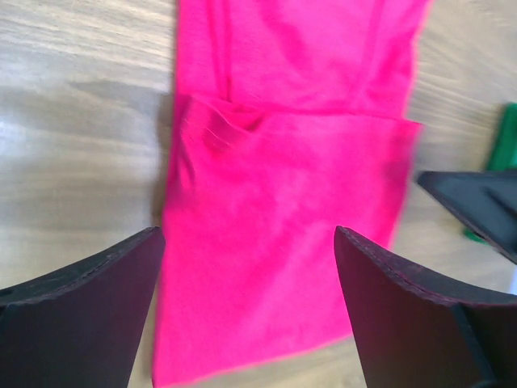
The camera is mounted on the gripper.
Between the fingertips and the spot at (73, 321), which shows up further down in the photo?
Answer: the spot at (73, 321)
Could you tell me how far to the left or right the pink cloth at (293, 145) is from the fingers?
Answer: 3.2 cm right
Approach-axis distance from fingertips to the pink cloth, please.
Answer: approx. 10.5 cm
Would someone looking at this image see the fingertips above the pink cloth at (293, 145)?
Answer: no
